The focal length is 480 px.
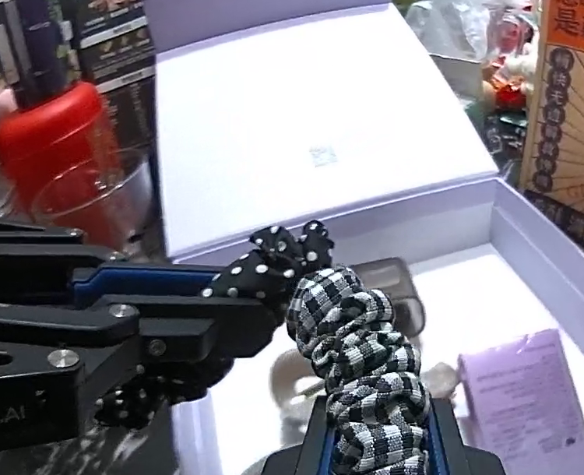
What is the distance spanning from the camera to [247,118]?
34.3cm

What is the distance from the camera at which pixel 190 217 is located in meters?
0.30

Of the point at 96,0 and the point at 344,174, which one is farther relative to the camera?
the point at 96,0

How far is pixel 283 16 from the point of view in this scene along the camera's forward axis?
407 mm

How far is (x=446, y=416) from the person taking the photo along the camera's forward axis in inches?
3.78

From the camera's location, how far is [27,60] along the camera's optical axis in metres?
0.32

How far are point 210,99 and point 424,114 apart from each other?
16.2 centimetres

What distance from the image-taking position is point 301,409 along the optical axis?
210 millimetres

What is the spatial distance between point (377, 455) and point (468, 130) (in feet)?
0.93

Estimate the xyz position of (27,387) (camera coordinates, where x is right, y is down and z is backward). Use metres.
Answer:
(-0.055, 0.028, -0.083)

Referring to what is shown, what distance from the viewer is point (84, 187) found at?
1.106 ft

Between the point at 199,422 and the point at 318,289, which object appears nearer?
the point at 318,289

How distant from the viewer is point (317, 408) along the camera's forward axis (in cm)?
10.8

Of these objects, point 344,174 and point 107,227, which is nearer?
point 107,227

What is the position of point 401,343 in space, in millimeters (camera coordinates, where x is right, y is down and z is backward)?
(25, 24, -107)

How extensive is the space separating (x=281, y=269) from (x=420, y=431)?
71 millimetres

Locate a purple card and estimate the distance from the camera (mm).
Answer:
(525, 407), 181 mm

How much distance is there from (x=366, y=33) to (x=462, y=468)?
378mm

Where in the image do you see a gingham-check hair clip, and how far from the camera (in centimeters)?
[373, 376], 10.1 centimeters
